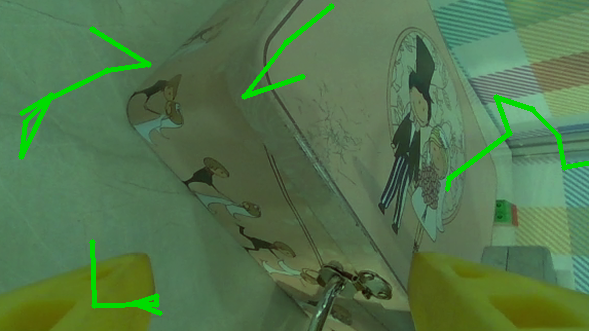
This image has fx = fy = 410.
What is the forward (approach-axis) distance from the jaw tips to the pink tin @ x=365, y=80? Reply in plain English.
Roughly 10.6 cm.
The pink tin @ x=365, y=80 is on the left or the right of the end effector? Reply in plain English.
The pink tin @ x=365, y=80? right.
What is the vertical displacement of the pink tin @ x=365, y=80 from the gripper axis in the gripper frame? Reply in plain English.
Looks like 0.9 cm up.
